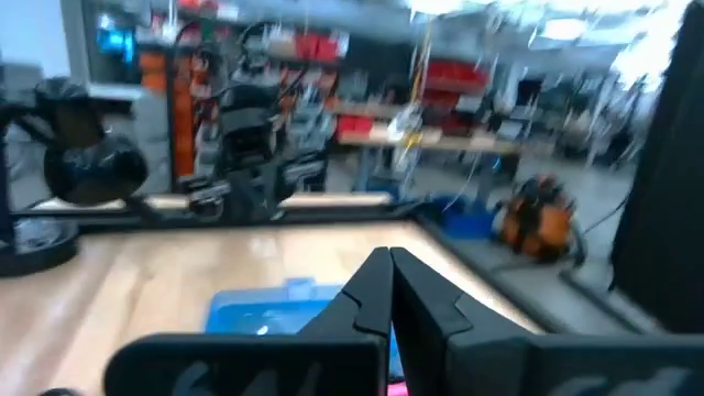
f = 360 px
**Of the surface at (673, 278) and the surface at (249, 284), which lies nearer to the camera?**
The surface at (249, 284).

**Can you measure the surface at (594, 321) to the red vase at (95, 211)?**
I can't answer that: there isn't a red vase in the photo.

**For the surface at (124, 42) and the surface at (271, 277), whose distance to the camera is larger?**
The surface at (124, 42).

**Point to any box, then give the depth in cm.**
(260, 316), 43 cm

